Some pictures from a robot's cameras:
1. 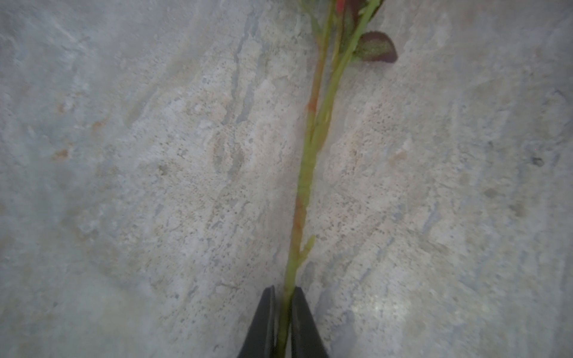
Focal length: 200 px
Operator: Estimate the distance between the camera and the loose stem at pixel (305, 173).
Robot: Roughly 108 mm
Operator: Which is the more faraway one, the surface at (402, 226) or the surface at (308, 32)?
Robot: The surface at (308, 32)
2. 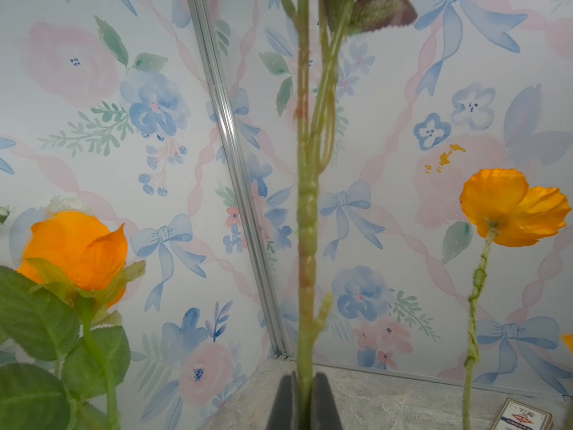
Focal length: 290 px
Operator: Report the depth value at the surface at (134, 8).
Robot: Roughly 656 mm
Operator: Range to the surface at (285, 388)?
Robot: Roughly 83 mm
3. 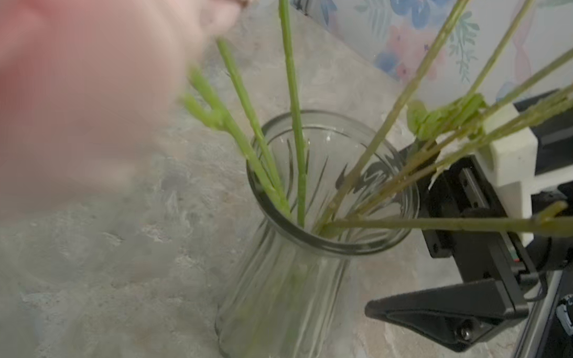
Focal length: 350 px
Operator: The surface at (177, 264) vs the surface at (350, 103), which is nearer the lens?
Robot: The surface at (177, 264)
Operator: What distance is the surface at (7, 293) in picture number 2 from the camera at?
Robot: Roughly 157 mm
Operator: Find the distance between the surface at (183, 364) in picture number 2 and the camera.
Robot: Roughly 629 mm
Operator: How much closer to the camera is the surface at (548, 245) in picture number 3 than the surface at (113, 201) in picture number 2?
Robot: 337 mm
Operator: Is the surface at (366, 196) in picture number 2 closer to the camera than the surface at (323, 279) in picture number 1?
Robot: Nope
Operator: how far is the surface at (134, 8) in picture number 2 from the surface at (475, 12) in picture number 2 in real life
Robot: Roughly 671 mm
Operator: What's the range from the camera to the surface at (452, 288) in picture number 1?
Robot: Roughly 95 mm
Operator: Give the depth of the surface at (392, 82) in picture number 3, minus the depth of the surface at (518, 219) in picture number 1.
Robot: 616 mm
